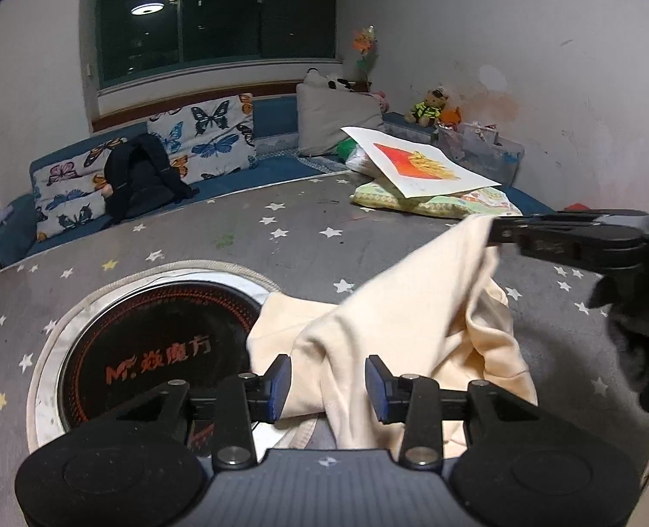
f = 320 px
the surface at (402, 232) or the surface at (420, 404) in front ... The surface at (420, 404).
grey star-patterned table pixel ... (284, 244)
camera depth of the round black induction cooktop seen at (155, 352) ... 26 cm.
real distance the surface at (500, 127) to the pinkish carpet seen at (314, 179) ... Pinkish carpet not visible.
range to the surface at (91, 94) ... 140 cm.
